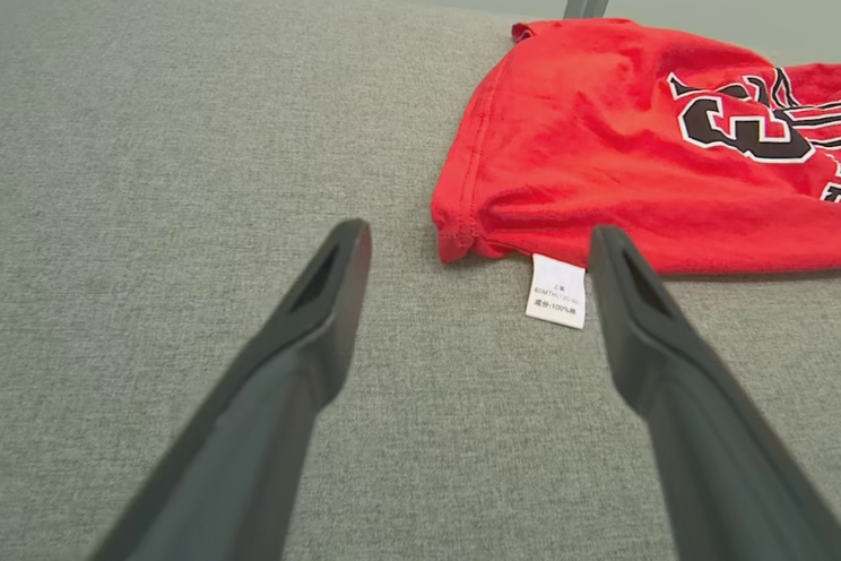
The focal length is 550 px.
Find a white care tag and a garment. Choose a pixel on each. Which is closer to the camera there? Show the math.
White care tag: pixel (556, 291), depth: about 23.2 cm
Garment: pixel (812, 166), depth: about 30.9 cm
Depths: 23.2 < 30.9
Closer: white care tag
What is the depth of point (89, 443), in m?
0.17
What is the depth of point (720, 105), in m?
0.33
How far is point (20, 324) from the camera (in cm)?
19.2
